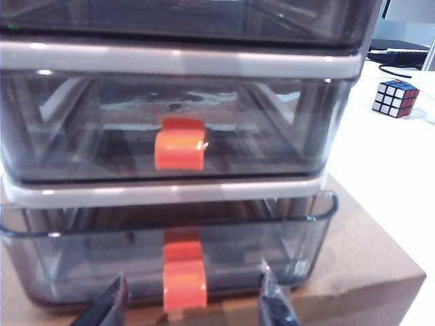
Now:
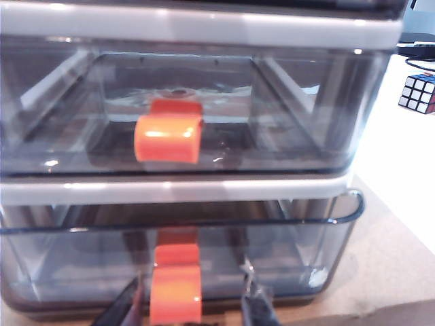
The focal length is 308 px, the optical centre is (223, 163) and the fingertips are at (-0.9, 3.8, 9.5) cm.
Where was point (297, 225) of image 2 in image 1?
[282, 223]
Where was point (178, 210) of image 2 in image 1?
[173, 210]
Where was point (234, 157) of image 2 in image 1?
[230, 164]
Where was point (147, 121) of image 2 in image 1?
[164, 137]
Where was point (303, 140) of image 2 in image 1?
[284, 146]
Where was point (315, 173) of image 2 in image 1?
[295, 176]
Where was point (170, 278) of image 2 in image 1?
[179, 271]
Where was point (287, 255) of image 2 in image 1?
[274, 249]
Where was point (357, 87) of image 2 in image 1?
[328, 106]
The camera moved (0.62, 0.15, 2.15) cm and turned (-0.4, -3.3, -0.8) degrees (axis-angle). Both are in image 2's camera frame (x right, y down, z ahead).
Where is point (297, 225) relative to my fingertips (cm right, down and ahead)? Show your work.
Same point in image 1: (282, 223)
Lens distortion: small
Corrected for the turn = (282, 223) rotated by (0.4, 3.3, 0.8) degrees = (300, 222)
Shift in x = 300 - 297 = 3 px, too small to triangulate
Depth by eye ~ 11.7 cm
Right of the camera = (x - centre x) * depth / focal length = (297 - 223) * 11.7 / 308 = 2.8 cm
Down from the camera = (y - centre y) * depth / focal length = (225 - 163) * 11.7 / 308 = 2.4 cm
Offset = (right, down, depth) - fingertips = (2.8, 2.4, 11.7) - (-0.9, 3.8, 9.5) = (3.7, -1.4, 2.2) cm
Between the fingers? no
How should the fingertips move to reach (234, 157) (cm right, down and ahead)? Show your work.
Same point in image 1: (230, 164)
Lens distortion: small
Corrected for the turn = (230, 164) rotated by (0.4, 3.3, 0.8) degrees = (248, 162)
Shift in x = 248 - 234 = 14 px
Pixels from centre = 248 - 223 = 25 px
Depth = (focal length * move right - pixels from centre * move ahead) / shift = (308 * 0.62 - 25 * 2.15) / 14 = (190.96 - 53.75) / 14 = 137.21 / 14 = 9.8 cm
Right of the camera = (x - centre x) * depth / focal length = (234 - 223) * 9.8 / 308 = 0.4 cm
Down from the camera = (y - centre y) * depth / focal length = (157 - 163) * 9.8 / 308 = -0.2 cm
Offset = (right, down, depth) - fingertips = (0.4, -0.2, 9.8) - (-0.9, 3.8, 9.5) = (1.3, -4.0, 0.3) cm
Between the fingers? no
